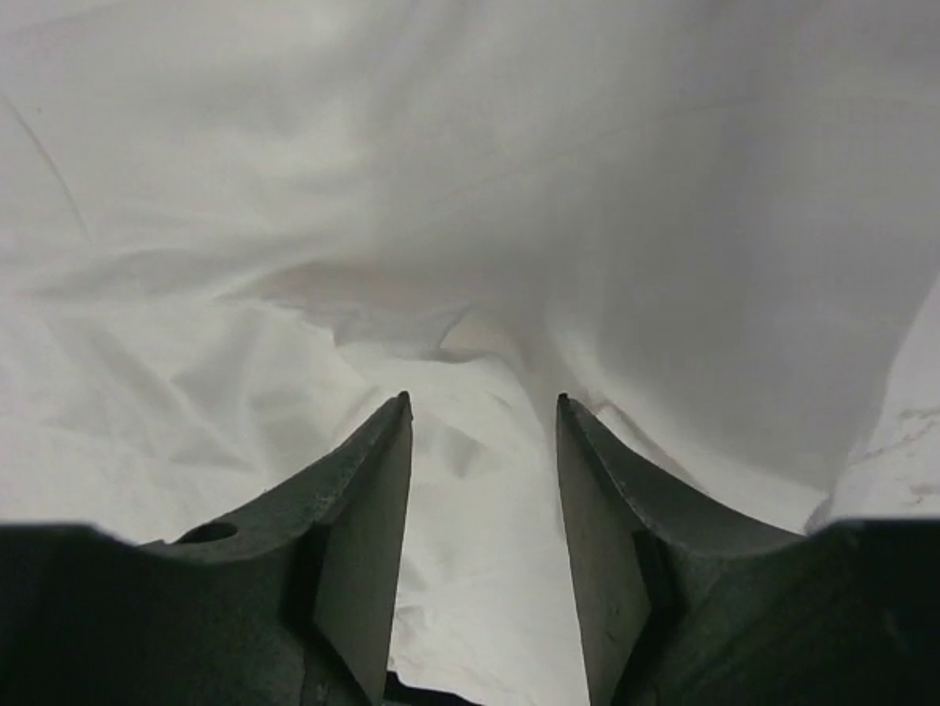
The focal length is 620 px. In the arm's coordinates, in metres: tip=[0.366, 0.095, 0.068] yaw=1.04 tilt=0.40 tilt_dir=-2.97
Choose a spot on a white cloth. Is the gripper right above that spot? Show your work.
White cloth: at (668, 184)
Spot straight below the gripper: (531, 299)
Error right in the image ≈ 0.036 m
Error up in the image ≈ 0.041 m
Image right, in the arm's axes = (cos(yaw), sin(yaw)) = (cos(1.04), sin(1.04)) = (0.506, 0.862)
Image up, in the arm's axes = (-sin(yaw), cos(yaw)) = (-0.862, 0.506)
Move = error right × image right + error up × image up = 0.036 × (0.506, 0.862) + 0.041 × (-0.862, 0.506) = (-0.017, 0.052) m
Goal = tip + move = (0.366, 0.095) + (-0.017, 0.052) = (0.349, 0.147) m
Distance to move = √((-0.017)² + 0.052²) = 0.055 m
Lined up (within 0.02 m)? 0.055 ≥ 0.02, so no
